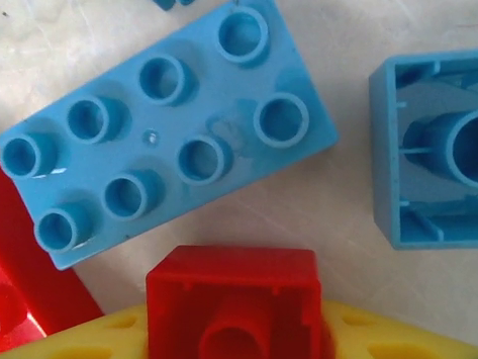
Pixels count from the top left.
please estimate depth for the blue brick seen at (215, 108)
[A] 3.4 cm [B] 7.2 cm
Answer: B
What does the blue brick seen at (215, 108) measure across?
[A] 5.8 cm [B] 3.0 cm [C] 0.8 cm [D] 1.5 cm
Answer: B
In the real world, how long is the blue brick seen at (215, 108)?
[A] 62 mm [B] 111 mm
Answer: A
